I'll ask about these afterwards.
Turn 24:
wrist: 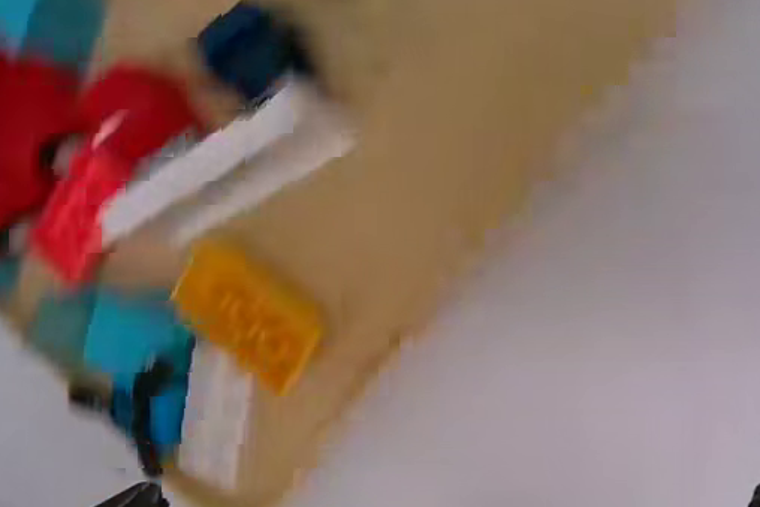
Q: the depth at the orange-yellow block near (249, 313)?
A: 24.7cm from the camera.
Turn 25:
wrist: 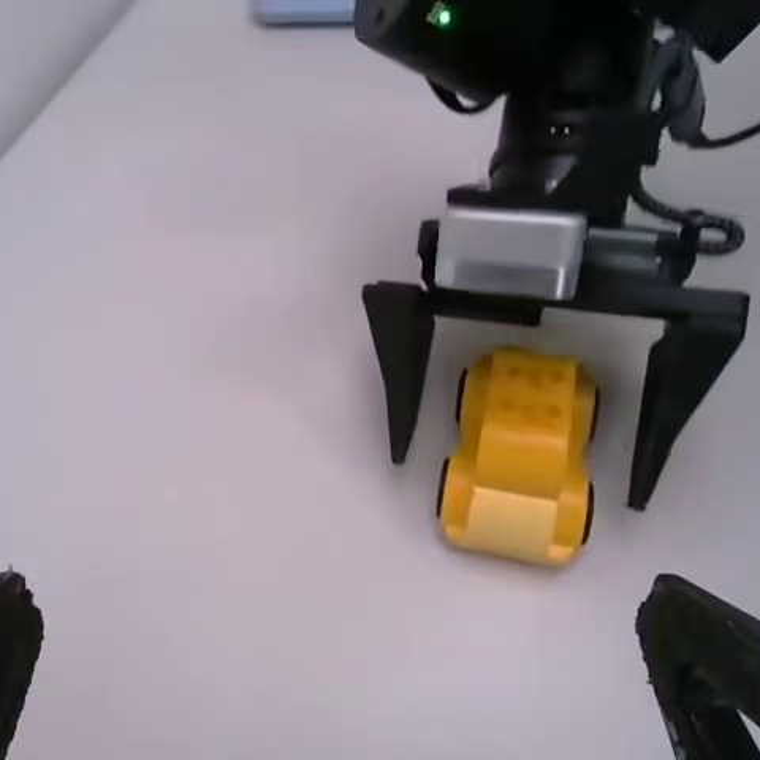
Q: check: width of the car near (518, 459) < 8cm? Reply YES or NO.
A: YES.
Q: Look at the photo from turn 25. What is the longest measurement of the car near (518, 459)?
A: About 8.6cm, I think.
